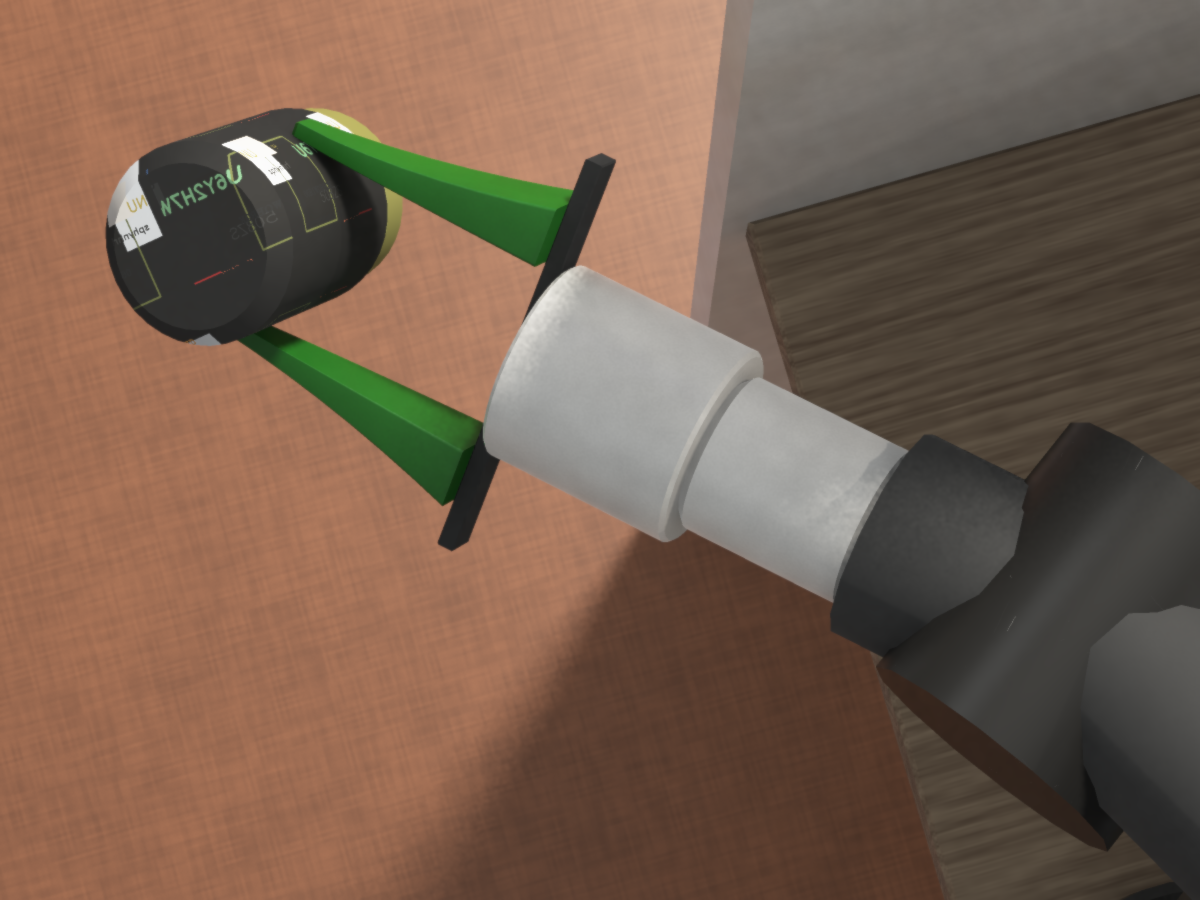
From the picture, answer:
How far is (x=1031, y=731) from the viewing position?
1.26 meters

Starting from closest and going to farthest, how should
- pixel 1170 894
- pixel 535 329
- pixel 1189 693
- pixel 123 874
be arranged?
pixel 1189 693, pixel 535 329, pixel 1170 894, pixel 123 874

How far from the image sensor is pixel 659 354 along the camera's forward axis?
1318 mm

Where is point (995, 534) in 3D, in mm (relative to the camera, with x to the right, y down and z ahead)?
(116, 25, 1287)

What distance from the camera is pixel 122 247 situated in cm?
134.2

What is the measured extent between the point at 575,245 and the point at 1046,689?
0.20m

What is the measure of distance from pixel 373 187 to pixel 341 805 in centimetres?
102.6

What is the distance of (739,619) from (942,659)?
1.11 meters

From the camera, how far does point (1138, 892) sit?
60.39 inches

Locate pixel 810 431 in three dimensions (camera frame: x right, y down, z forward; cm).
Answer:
(6.3, -0.6, 131.4)

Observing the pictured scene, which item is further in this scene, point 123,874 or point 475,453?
point 123,874

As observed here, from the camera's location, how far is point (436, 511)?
2394mm

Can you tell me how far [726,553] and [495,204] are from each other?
1.07 metres

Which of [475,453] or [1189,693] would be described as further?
[475,453]

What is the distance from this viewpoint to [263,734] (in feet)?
7.80

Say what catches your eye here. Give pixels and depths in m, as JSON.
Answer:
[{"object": "jar", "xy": [245, 228], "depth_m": 1.326}]

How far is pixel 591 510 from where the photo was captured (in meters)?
2.39

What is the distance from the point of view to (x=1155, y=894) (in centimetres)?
153.1
